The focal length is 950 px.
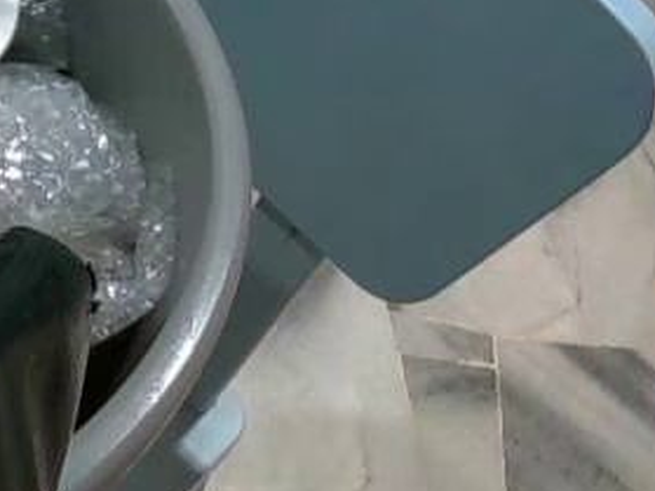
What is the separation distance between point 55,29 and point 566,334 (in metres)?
0.967

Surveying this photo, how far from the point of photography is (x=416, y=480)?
100.8cm

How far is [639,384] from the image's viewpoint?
1.210 meters

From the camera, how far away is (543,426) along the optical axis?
1.114m

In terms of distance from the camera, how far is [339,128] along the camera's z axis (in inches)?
17.20

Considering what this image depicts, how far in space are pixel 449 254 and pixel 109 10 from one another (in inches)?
7.42

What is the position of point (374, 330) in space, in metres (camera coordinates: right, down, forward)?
(0.054, 0.099, 1.091)

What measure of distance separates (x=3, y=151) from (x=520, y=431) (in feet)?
2.955

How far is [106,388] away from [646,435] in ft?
3.332

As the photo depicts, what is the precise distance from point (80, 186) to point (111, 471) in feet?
0.347

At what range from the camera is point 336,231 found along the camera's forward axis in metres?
0.464

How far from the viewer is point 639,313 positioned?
1.281 metres

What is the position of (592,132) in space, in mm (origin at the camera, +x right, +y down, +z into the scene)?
(106, -45, 378)

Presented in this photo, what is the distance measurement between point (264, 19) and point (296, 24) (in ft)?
0.058

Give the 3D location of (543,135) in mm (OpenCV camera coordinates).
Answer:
(89, -45, 389)

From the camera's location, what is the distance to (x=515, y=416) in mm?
1104

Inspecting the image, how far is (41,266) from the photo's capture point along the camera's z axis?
9.0 centimetres

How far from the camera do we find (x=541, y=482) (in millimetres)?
1069
